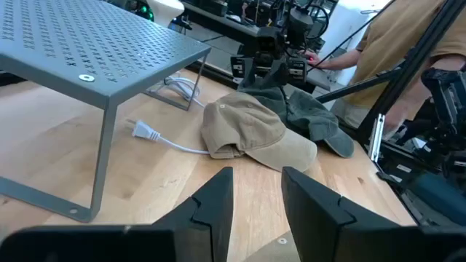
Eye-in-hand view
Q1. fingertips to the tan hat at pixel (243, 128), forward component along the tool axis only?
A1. 10.4 inches

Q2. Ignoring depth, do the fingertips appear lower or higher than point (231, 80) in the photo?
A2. lower

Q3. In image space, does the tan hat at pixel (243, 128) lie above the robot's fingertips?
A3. yes

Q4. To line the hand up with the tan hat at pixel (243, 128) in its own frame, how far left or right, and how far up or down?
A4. right by 0.1 inches and down by 2.6 inches

